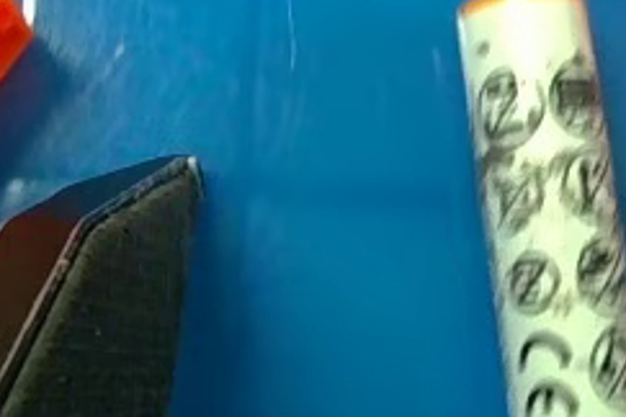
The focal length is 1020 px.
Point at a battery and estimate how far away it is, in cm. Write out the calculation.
Position in the image: (578, 392)
Edges: (487, 233), (620, 216)
Span in the image = √((620 - 487)² + (233 - 216)²) = 134 px
Actual span ≈ 1.4 cm
Distance from the camera = focal length · actual span / span in the image = 1020 · 1.4 / 134 = 10.7 cm
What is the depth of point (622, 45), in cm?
11.8
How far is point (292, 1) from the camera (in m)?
0.113
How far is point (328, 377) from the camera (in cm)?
10.4
